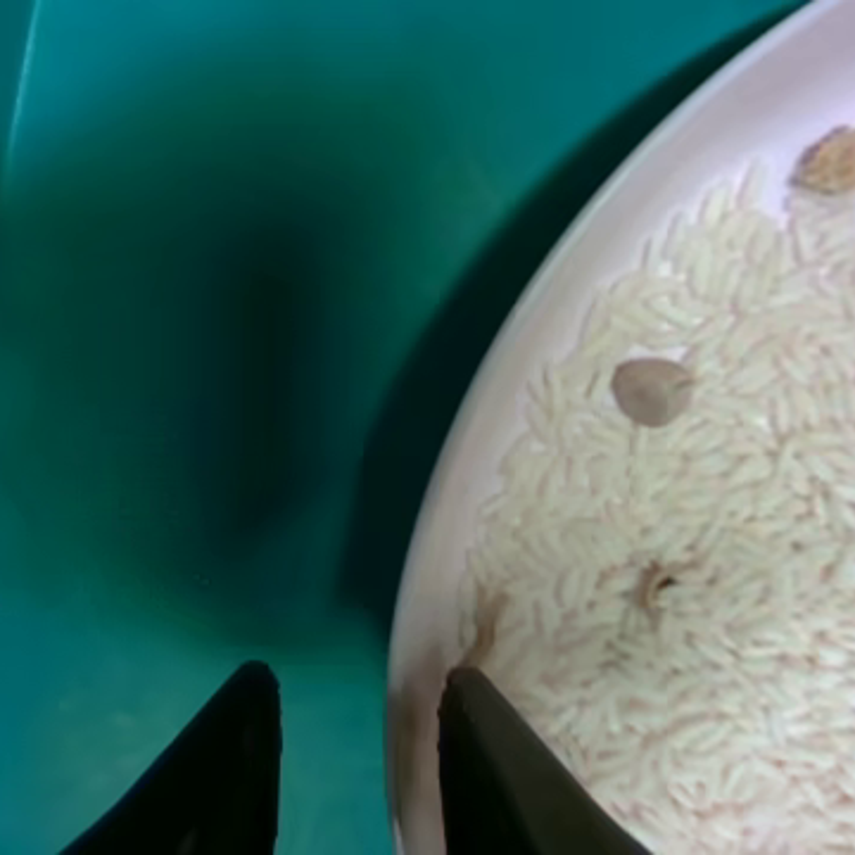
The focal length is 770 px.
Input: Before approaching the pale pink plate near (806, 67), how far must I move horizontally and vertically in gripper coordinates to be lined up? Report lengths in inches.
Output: You'd move 2.1 inches right and 2.8 inches up.
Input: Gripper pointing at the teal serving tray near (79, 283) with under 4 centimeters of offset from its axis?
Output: Nope
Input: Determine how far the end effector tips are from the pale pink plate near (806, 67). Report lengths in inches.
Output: roughly 3.7 inches
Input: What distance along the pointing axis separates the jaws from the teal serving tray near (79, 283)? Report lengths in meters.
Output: 0.029 meters along the approach axis.
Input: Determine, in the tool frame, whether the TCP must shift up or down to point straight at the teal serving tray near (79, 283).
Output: It's up.
